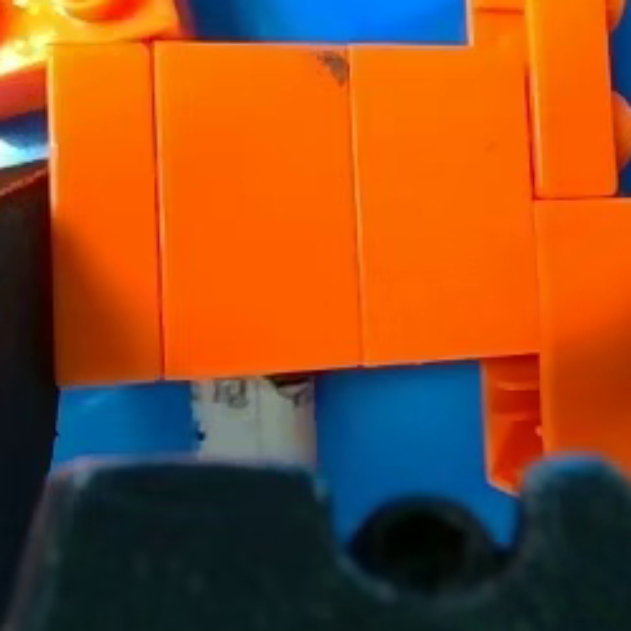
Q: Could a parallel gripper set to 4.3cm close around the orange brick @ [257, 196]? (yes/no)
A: Yes.
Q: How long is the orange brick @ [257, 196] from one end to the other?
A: 3.1cm.
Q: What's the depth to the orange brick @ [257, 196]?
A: 9.4cm.
